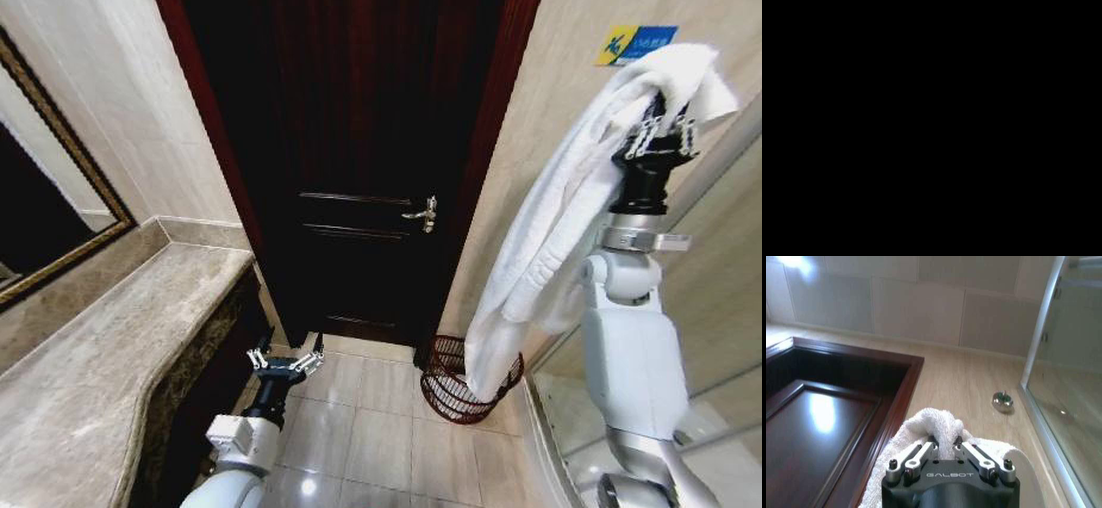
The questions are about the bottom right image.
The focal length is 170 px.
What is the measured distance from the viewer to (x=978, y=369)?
0.999 meters

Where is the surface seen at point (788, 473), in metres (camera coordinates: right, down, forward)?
(-0.488, 0.221, 0.567)

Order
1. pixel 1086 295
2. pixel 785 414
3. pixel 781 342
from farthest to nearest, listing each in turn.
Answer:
pixel 781 342
pixel 785 414
pixel 1086 295

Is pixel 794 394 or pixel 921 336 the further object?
pixel 921 336

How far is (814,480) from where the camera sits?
0.549 meters

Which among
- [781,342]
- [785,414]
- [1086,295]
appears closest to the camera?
[1086,295]

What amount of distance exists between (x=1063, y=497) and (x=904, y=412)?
1.713 ft

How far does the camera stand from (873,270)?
1072 mm

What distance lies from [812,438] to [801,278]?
3.089 feet

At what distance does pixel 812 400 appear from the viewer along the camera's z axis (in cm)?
86.0

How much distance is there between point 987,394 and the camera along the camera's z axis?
808mm

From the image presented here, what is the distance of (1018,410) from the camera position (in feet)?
2.411

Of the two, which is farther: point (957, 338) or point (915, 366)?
point (957, 338)

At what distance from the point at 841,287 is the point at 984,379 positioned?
3.377 ft

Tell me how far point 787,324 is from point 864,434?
3.543 ft

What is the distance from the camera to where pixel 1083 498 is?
1.392 ft

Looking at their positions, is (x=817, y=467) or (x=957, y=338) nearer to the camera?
(x=817, y=467)

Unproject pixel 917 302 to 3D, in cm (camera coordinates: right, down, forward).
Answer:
(-11.6, -39.6, 110.0)

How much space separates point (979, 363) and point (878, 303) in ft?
2.381

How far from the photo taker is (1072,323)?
58.8cm

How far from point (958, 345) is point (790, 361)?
101.0 cm

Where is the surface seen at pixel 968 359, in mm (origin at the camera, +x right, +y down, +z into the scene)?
(203, -118, 1073)

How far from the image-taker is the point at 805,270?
113.2 centimetres
